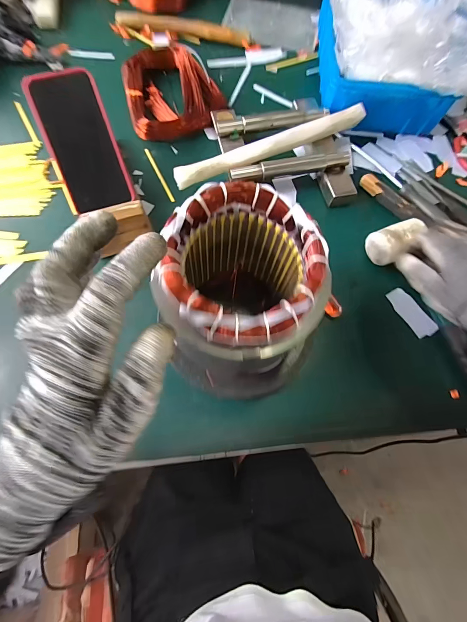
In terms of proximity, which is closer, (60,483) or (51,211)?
(60,483)

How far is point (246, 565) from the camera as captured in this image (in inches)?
15.79

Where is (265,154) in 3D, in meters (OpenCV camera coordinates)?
(0.047, -0.231, 0.452)

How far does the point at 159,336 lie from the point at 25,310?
77mm

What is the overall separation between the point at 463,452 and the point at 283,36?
1.146 metres

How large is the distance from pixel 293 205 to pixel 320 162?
229mm

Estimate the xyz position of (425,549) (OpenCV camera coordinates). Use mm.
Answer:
(598, 744, 957)

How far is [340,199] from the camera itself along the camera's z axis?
0.454 metres

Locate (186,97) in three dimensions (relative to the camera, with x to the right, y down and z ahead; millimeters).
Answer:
(-76, -345, 496)

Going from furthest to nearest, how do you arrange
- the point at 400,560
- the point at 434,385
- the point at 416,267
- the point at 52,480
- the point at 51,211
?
the point at 400,560 > the point at 51,211 > the point at 434,385 > the point at 416,267 > the point at 52,480

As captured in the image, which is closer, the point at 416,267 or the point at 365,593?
the point at 416,267

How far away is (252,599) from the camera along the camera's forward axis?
1.128ft

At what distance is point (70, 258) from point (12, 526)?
0.437 ft

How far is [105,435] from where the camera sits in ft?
0.498

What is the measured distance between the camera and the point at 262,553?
41.7 centimetres

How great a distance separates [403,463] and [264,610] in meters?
0.829

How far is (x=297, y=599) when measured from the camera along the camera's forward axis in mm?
349

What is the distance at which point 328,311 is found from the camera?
0.405 meters

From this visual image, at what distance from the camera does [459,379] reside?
0.386 meters

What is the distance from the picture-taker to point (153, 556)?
1.449ft

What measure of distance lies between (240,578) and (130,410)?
14.59 inches

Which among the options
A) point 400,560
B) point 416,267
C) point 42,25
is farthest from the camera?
point 400,560

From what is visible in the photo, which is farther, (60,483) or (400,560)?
(400,560)
